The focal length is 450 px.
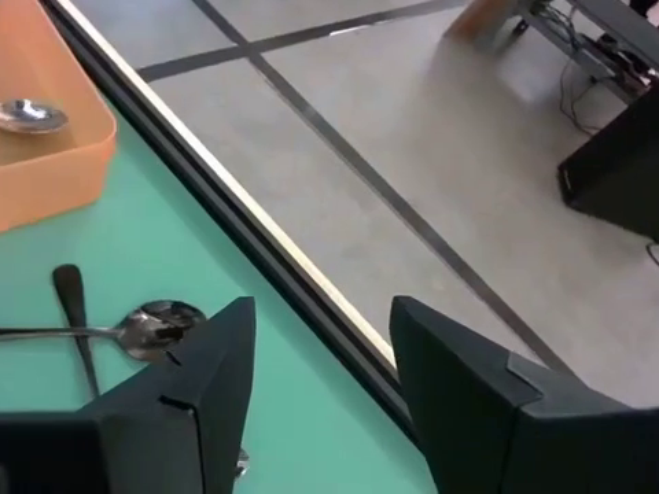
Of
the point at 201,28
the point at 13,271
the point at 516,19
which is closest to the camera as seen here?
the point at 13,271

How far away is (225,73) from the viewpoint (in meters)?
1.698

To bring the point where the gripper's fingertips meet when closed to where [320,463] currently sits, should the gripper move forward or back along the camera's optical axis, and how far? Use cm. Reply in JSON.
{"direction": "forward", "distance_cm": 16.7}

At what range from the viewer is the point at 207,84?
1.631 meters

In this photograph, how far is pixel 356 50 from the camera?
2.131 metres

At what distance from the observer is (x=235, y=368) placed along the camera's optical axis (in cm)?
8.0

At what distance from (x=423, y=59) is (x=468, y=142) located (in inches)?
21.94

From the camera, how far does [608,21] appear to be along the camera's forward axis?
206.7 centimetres

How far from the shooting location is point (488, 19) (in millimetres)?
2520

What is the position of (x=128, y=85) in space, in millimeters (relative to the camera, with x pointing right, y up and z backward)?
(-167, 134, -357)

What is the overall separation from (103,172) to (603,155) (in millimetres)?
2143

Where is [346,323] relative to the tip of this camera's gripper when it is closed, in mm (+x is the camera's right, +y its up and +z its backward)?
(10, -36, -212)

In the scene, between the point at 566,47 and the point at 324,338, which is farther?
the point at 566,47

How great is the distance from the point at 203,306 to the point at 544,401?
0.262 meters

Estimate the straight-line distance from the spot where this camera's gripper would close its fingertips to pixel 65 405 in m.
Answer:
0.208

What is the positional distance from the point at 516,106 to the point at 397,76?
693 mm

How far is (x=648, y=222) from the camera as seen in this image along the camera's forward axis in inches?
82.83

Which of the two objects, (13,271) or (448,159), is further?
(448,159)

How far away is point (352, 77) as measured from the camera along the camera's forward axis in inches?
78.87

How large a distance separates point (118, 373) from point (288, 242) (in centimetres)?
15.3

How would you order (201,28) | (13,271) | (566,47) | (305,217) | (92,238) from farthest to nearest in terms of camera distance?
(566,47)
(201,28)
(305,217)
(92,238)
(13,271)

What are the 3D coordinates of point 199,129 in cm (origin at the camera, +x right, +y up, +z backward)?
(-44.2, 39.9, -148.9)

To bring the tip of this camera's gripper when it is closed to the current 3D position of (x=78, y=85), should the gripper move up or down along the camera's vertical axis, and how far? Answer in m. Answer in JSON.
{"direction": "up", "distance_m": 0.128}

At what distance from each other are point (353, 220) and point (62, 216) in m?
1.277

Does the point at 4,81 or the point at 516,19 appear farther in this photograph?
the point at 516,19

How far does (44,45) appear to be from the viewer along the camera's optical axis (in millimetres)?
313

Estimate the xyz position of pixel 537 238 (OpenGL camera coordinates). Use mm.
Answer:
(834, 36, -1882)
